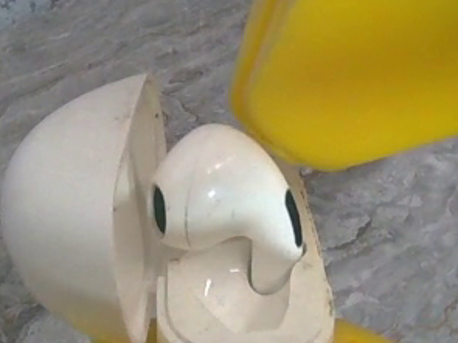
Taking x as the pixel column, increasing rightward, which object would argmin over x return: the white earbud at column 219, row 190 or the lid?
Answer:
the lid
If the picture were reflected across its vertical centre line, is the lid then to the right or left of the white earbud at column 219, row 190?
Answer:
right
